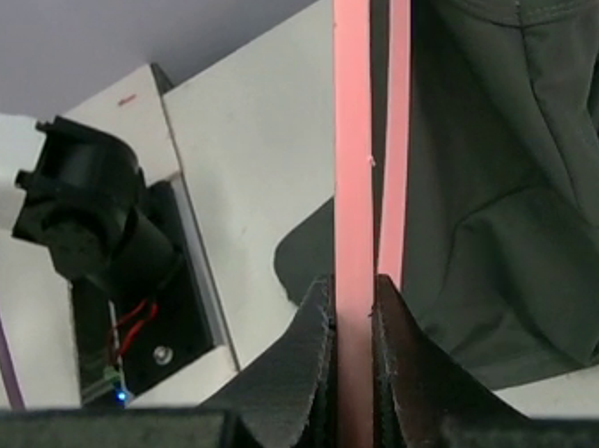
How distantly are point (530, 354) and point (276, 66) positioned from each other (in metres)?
0.406

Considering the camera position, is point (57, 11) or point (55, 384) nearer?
point (55, 384)

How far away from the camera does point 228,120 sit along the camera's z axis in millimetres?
679

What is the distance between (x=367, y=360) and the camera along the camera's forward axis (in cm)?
11.8

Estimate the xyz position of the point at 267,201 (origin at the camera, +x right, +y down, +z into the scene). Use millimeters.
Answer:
(-26, -19, 588)

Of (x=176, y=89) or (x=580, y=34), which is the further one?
(x=176, y=89)

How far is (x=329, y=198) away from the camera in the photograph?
1.830ft

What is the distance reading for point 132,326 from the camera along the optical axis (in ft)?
1.817

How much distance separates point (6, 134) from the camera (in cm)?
46.0

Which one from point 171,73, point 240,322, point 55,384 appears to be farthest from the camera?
point 171,73

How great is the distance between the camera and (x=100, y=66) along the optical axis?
775mm

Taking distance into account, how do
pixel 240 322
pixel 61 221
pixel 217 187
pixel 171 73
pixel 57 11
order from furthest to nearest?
pixel 171 73
pixel 57 11
pixel 217 187
pixel 240 322
pixel 61 221

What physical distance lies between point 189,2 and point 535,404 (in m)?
0.554

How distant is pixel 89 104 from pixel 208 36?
0.151 metres

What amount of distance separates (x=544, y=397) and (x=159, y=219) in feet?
1.182

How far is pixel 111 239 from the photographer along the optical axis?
493 millimetres

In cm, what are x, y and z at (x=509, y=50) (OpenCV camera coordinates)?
(7.8, -6.5, 25.3)

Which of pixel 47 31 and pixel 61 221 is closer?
pixel 61 221

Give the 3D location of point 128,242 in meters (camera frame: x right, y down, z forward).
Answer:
(-0.123, 0.013, 0.521)

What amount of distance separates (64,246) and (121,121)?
0.927 feet

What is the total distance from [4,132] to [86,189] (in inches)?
2.43

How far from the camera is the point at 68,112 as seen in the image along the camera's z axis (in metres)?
0.798

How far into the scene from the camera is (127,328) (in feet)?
1.821
